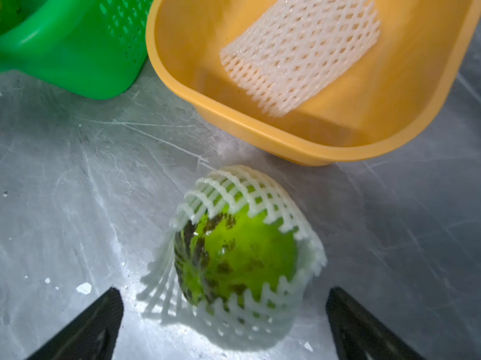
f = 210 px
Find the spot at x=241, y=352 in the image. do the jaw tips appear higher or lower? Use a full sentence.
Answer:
The jaw tips are higher in the image.
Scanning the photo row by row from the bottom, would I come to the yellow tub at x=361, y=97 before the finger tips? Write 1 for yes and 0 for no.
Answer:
0.
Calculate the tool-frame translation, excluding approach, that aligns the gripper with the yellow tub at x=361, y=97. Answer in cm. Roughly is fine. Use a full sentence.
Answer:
To center the yellow tub at x=361, y=97 on the tool axis, the gripper moves 11cm to the right and 7cm up.
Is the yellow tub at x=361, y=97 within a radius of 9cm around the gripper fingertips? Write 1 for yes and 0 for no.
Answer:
0
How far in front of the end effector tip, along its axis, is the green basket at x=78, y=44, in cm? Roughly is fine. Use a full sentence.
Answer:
The approach depth from the fingertips to the green basket at x=78, y=44 is about 9cm.
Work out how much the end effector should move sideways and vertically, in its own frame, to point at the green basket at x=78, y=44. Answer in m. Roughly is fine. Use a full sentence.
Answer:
The alignment correction needed for the green basket at x=78, y=44 in the gripper's own frame is 0.09m to the left and 0.10m up.
